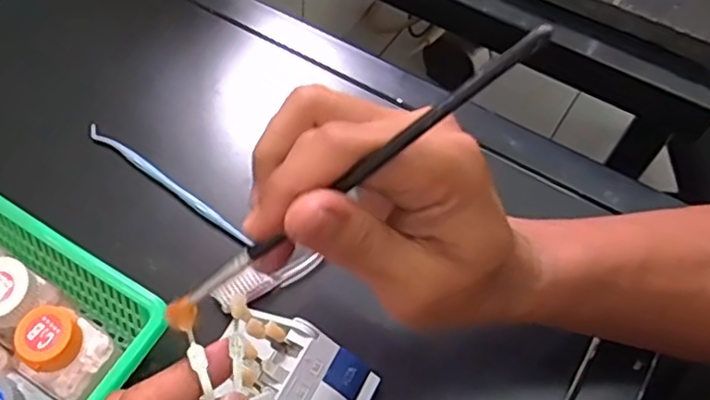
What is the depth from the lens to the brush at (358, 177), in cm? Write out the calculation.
Opposite edges: (169, 324), (544, 25)
True size across the line of sight ≈ 17.6 cm
Size in the image = √((544 - 169)² + (324 - 25)²) = 480 px
Focal length ≈ 650 px
Depth = focal length · true size / size in the image = 650 · 17.6 / 480 = 23.8 cm
